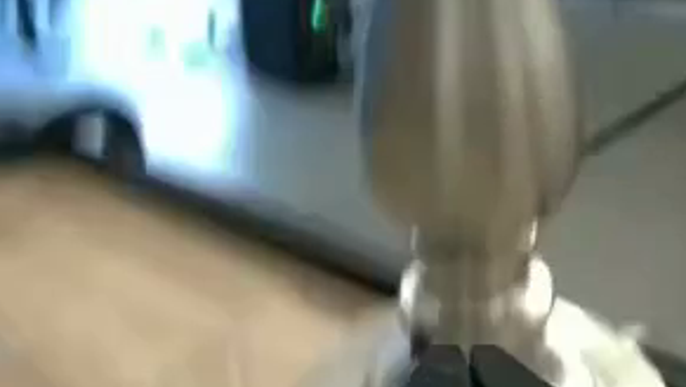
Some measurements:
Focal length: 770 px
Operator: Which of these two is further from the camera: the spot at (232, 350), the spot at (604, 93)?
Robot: When the spot at (232, 350) and the spot at (604, 93) are compared by camera distance, the farther is the spot at (604, 93).
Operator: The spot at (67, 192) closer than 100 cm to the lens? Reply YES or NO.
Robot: YES
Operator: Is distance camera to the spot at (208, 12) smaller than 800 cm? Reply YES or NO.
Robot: YES
